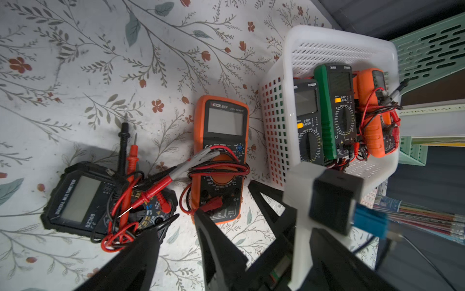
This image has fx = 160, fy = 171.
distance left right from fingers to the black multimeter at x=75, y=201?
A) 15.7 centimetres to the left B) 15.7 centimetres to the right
A) 15.7 centimetres to the left

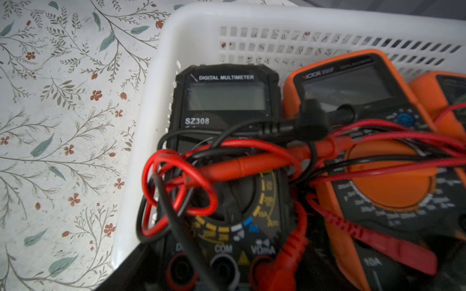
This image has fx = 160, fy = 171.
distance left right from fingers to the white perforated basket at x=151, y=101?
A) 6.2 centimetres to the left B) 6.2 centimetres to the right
A) 6.2 centimetres to the left

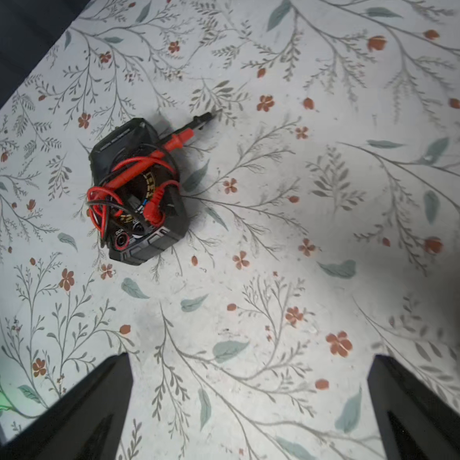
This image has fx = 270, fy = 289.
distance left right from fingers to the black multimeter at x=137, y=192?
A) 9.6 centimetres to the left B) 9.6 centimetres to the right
A) 9.6 centimetres to the left

